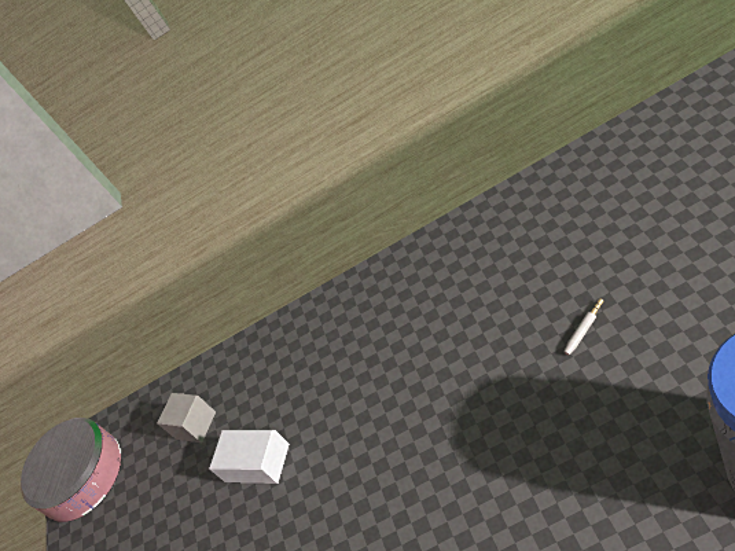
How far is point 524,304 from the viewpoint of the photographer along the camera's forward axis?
25.31 inches

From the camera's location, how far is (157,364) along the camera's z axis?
196.6 cm

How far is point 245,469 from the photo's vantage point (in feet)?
2.05

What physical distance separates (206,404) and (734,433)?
41.4 centimetres

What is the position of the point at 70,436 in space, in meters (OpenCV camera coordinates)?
(-0.254, 0.137, 0.713)

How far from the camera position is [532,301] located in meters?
0.64

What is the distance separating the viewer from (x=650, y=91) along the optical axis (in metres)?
1.83

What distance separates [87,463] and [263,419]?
15.0 cm

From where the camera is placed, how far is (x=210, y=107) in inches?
102.07

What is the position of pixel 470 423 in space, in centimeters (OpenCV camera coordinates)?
(7.2, 10.4, 59.7)

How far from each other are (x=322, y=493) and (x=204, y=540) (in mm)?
101

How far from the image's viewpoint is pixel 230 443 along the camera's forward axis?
2.117 ft

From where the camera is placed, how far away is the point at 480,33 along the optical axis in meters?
2.23
